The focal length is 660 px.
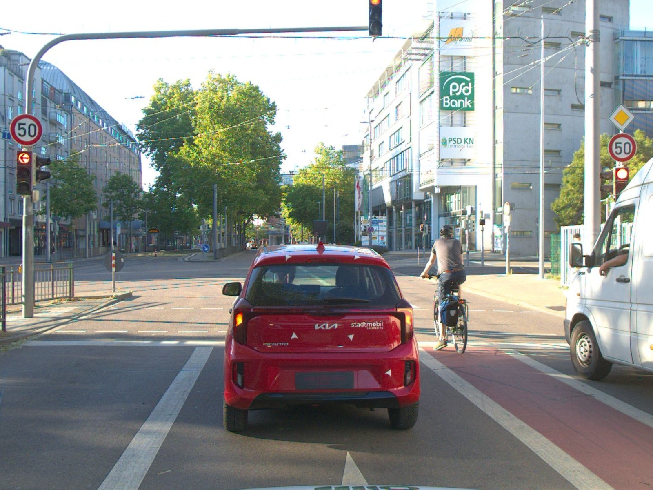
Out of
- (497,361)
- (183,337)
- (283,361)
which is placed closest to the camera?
(283,361)

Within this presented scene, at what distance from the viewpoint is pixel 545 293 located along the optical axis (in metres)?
19.6

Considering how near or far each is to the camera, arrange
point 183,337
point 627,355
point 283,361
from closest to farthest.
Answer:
point 283,361 → point 627,355 → point 183,337

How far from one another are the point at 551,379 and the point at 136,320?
8.08m

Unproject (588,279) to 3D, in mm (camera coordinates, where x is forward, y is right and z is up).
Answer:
(7913, 3160, -401)

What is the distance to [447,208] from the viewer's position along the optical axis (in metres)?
72.0

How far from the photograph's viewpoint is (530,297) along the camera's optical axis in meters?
18.5

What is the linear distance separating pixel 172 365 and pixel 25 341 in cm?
312

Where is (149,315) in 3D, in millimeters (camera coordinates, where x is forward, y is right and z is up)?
(13650, -3645, -1390)

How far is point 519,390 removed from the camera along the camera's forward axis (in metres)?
7.02

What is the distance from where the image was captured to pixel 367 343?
201 inches

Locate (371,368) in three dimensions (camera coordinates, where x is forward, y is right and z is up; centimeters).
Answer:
(513, 35, -92)

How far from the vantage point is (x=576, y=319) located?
26.9 feet

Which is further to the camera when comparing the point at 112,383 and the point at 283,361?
the point at 112,383

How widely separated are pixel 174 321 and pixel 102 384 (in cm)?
554

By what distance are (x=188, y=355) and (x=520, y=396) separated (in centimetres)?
443

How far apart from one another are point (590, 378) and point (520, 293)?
11974mm

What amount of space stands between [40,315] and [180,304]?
343 cm

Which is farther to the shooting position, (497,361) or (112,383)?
(497,361)

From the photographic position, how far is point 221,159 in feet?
204

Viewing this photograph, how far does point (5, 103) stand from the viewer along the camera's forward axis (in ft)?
251

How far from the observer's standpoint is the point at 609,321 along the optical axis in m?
7.40

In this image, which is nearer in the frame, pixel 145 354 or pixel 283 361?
pixel 283 361
